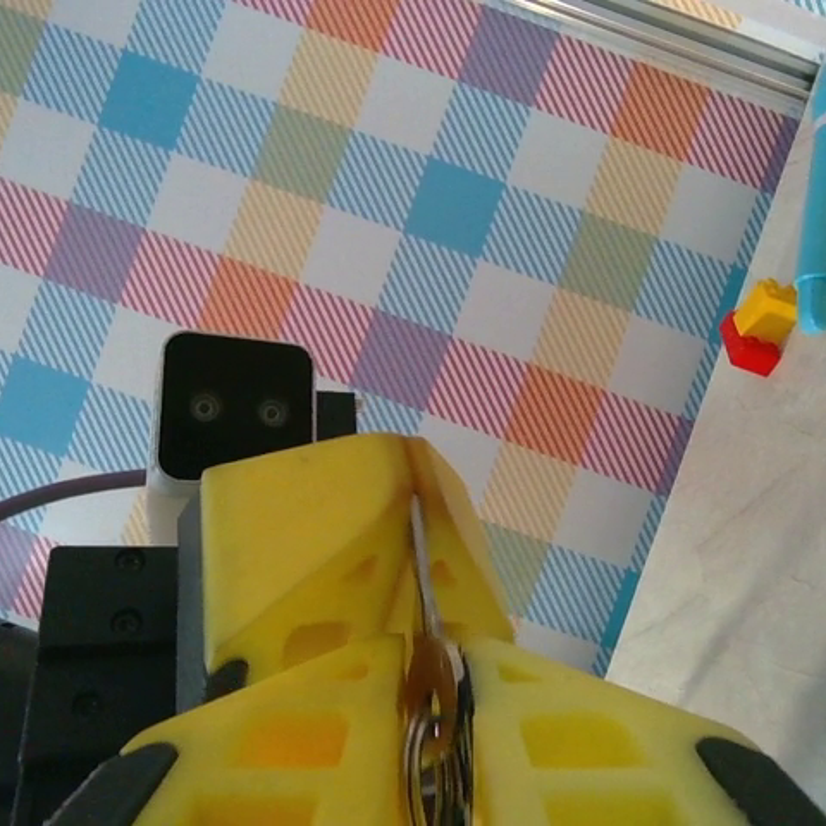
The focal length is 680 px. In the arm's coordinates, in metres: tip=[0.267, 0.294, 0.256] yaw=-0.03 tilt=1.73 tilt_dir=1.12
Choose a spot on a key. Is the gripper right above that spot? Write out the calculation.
Key: at (420, 568)
Going straight down, the gripper lands at: (433, 670)
Gap right in the picture ≈ 0.012 m
Gap up in the picture ≈ 0.004 m
Picture right, in the arm's axes = (cos(yaw), sin(yaw)) = (cos(-0.03), sin(-0.03)) = (1.000, -0.030)
Picture up, in the arm's axes = (-sin(yaw), cos(yaw)) = (0.030, 1.000)
Move = gap right · picture right + gap up · picture up = 0.012 · (1.000, -0.030) + 0.004 · (0.030, 1.000) = (0.012, 0.004) m
Target = tip + move = (0.267, 0.294) + (0.012, 0.004) = (0.279, 0.298) m
Distance to move = √(0.012² + 0.004²) = 0.013 m
Lined up (within 0.02 m)? 0.013 < 0.02, so yes
